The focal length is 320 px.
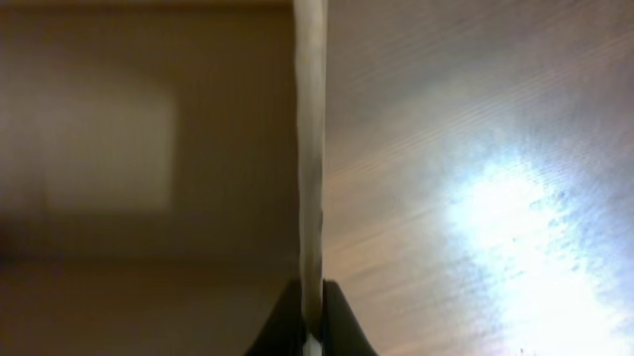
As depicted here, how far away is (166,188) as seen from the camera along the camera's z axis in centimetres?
18.6

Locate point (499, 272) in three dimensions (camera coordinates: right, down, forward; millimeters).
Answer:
(132, 68, 227)

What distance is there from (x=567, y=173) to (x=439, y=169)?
0.079 meters

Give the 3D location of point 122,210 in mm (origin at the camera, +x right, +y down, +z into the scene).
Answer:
(-115, 20, 192)

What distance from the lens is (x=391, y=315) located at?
0.813ft

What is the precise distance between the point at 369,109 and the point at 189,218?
4.92 inches

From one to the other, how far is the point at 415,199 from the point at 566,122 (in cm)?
9.7

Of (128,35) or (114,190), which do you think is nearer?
(128,35)

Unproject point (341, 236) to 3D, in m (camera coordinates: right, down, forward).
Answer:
(0.019, 0.042, 0.223)

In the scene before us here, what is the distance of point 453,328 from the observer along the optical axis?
9.82 inches

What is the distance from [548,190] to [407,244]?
0.310 ft

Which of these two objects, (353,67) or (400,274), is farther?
(400,274)

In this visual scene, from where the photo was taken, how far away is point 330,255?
0.230 m

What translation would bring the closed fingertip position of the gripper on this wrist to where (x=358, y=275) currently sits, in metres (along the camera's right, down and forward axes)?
(0.032, 0.037, 0.140)

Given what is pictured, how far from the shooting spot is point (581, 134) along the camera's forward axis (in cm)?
18.8

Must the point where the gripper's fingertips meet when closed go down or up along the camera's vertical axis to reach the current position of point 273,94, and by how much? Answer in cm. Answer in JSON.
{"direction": "up", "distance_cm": 7.8}

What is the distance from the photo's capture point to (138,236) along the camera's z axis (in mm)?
196

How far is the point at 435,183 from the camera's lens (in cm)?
20.5

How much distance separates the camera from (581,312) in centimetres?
23.7

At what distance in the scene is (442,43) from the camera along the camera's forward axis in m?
0.174

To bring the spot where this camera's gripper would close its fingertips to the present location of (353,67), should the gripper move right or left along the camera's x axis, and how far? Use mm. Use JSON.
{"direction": "right", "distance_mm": 22}

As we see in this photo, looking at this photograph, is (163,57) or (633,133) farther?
(633,133)

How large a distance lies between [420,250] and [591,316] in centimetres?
14.4

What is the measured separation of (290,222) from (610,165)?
198 millimetres

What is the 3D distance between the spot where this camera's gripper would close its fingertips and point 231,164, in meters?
0.106
